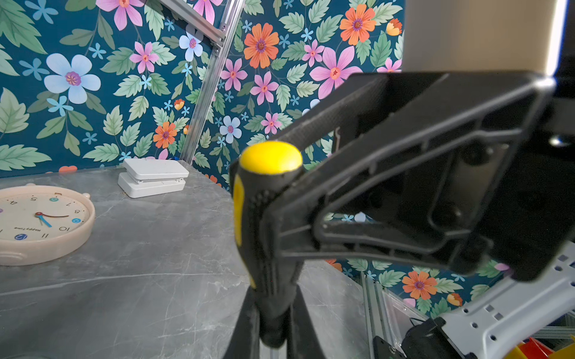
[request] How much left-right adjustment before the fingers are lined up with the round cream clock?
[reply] I'd say 33.3 cm to the left.
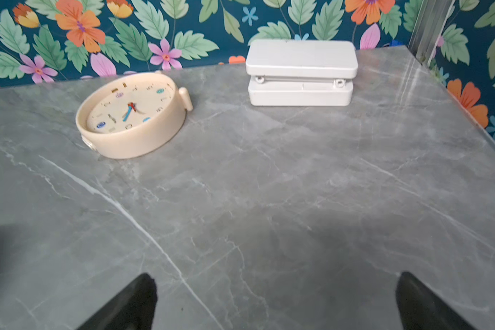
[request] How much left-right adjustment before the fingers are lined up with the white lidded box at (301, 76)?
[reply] I'd say 3.9 cm to the right.
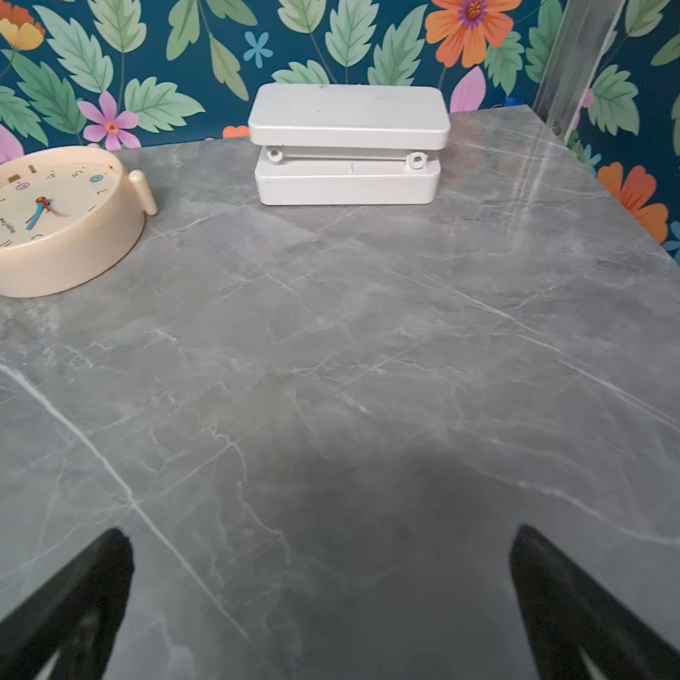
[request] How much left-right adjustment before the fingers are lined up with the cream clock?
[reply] I'd say 17.8 cm to the left.
